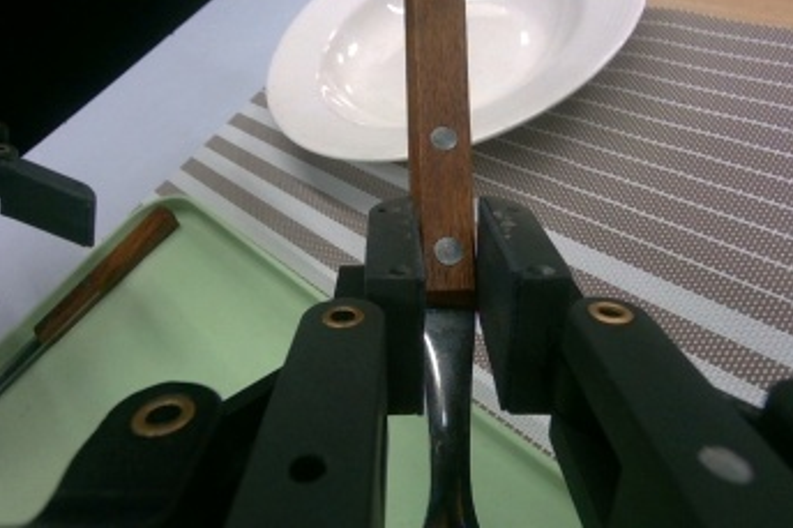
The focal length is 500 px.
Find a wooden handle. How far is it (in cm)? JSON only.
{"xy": [160, 222], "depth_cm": 29.2}
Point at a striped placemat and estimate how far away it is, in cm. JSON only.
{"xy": [704, 176], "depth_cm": 21.1}
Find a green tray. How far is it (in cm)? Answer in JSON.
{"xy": [194, 321], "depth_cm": 25.5}
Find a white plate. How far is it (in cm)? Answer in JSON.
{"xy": [552, 21], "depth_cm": 27.6}
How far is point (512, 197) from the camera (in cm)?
23.8
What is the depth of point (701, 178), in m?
0.211
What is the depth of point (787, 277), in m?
0.178
